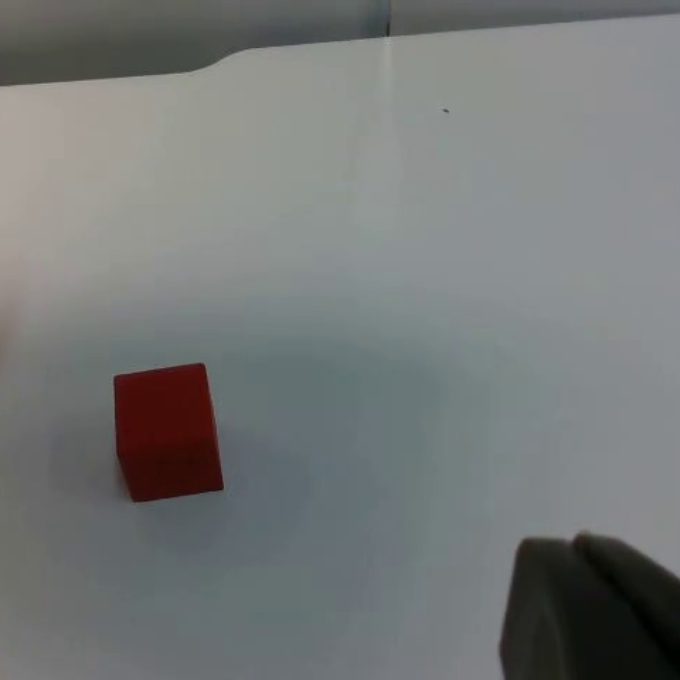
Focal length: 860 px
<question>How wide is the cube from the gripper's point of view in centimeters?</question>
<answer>5cm wide.</answer>
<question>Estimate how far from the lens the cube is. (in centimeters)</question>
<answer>42cm from the camera.</answer>
